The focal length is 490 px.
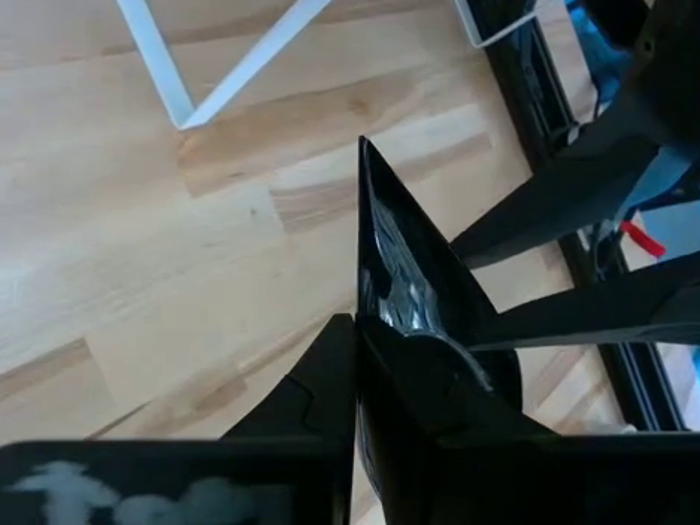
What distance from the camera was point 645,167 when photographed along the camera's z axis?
11.2cm

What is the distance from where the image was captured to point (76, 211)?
9.00 inches

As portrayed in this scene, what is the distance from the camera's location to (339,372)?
0.250 feet

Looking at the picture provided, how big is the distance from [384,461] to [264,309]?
0.21 m

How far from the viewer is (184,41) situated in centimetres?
27.5

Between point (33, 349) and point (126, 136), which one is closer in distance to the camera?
point (33, 349)

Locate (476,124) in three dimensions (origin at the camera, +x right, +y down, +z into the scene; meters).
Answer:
(0.111, -0.122, 0.434)

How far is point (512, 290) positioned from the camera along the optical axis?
430mm

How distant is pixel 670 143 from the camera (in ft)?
0.36

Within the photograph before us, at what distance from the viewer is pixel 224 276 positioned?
27.1cm

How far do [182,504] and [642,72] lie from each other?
123mm

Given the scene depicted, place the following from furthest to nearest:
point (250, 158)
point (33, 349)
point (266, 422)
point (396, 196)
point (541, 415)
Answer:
point (541, 415), point (250, 158), point (33, 349), point (396, 196), point (266, 422)

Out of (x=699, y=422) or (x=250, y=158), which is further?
(x=699, y=422)

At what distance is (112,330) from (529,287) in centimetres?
34.9

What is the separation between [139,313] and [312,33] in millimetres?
224

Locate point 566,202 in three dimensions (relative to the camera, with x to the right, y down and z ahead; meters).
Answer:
(0.049, -0.014, 0.114)

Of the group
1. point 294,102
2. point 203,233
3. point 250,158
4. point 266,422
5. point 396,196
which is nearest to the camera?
point 266,422

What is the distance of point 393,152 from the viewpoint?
1.200 feet

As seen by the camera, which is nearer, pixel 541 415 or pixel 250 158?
pixel 250 158

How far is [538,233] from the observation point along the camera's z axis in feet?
0.39

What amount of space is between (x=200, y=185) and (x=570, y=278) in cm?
37.7

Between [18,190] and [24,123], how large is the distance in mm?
33

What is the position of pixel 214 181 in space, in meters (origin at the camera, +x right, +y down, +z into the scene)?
(-0.078, -0.047, 0.275)
